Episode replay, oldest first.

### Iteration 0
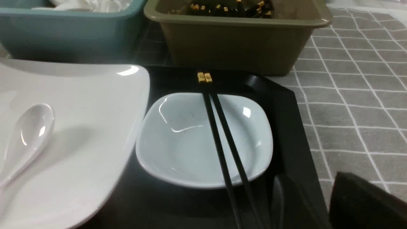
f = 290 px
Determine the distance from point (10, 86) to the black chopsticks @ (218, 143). 272 mm

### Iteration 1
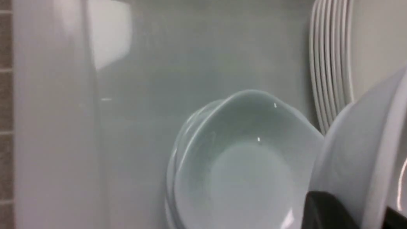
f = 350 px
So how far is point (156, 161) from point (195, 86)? 79 mm
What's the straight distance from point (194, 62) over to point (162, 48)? 32 mm
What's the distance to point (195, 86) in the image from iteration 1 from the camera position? 323 mm
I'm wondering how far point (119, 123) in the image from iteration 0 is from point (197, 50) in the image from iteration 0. 143 mm
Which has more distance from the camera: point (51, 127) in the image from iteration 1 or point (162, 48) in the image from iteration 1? point (162, 48) in the image from iteration 1
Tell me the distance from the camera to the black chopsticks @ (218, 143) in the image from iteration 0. 283 mm
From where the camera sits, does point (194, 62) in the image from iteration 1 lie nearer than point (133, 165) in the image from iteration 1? no
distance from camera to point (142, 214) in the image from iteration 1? 274 mm
